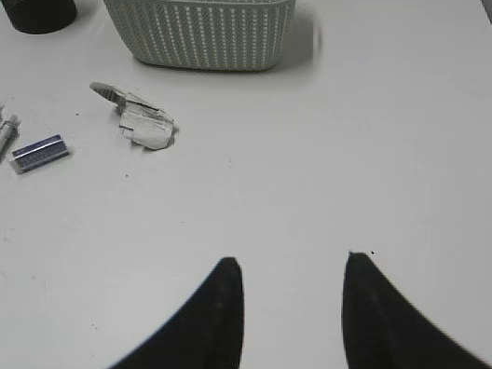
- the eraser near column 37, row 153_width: 2.0 centimeters.
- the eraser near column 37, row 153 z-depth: 41.2 centimeters.
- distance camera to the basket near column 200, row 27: 45.7 centimeters.
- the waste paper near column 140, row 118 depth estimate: 45.4 centimeters.
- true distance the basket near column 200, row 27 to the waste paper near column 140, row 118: 10.9 centimeters.
